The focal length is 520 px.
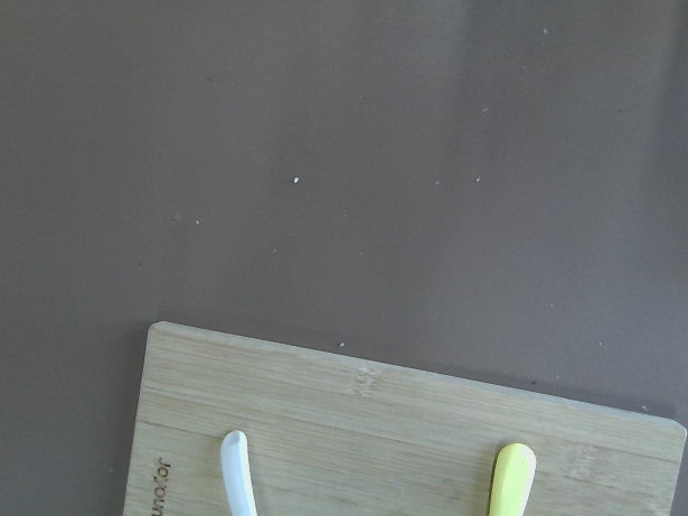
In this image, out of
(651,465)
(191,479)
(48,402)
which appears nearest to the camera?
(651,465)

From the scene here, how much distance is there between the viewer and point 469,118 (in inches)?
12.45

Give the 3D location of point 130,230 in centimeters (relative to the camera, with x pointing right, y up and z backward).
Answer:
(-14.4, 1.9, -35.0)

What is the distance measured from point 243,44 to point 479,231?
0.192m

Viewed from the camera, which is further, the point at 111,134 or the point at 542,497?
the point at 111,134

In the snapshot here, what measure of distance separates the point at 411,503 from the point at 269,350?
0.126m

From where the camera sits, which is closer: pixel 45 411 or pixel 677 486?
pixel 677 486

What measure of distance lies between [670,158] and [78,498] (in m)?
0.444

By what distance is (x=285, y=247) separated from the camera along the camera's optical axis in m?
0.335

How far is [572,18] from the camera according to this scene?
30.6 cm

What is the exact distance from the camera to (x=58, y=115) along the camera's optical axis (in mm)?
354

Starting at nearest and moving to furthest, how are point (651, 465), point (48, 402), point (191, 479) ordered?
point (651, 465) → point (191, 479) → point (48, 402)

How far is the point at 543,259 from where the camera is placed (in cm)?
31.3

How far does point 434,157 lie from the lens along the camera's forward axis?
32.0 centimetres

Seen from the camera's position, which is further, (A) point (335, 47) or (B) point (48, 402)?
(B) point (48, 402)

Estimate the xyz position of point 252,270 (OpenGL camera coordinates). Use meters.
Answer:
(-0.060, -0.008, -0.339)

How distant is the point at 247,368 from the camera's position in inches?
12.78

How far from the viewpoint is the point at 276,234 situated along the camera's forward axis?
0.336 meters

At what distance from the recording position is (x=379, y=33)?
0.322 meters

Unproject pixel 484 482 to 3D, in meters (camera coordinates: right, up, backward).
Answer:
(0.084, -0.134, -0.306)

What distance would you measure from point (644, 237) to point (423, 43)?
6.98 inches

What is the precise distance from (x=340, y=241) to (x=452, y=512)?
17.8cm

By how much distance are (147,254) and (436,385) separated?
0.681 ft
